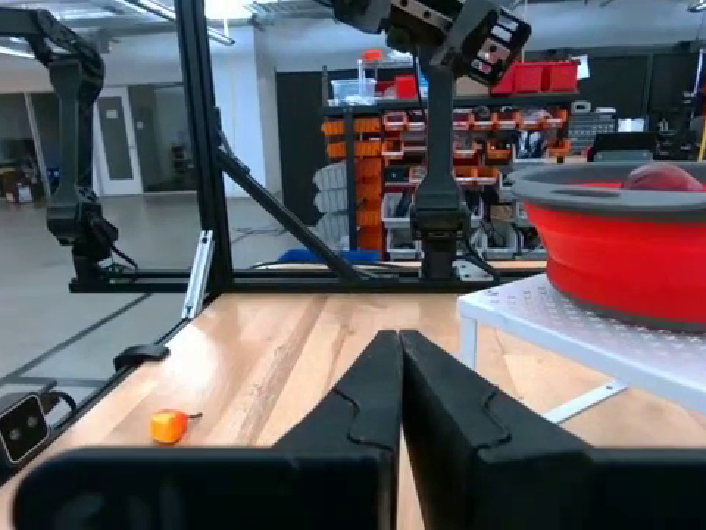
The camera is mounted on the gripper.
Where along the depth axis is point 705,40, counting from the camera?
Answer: 4293 mm.
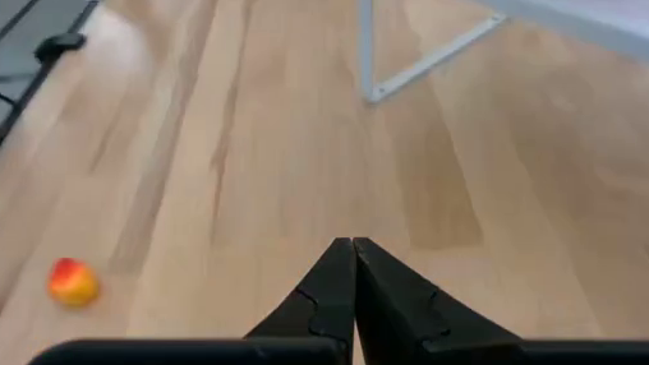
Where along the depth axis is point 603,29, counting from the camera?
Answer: 191 mm.
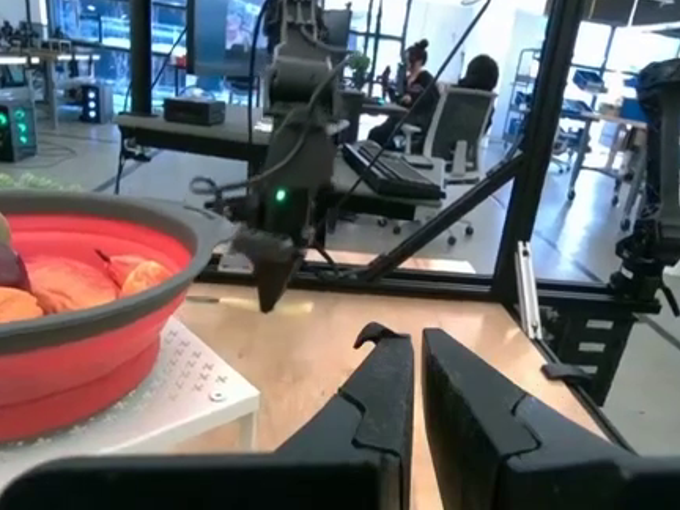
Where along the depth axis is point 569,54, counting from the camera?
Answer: 687 mm.
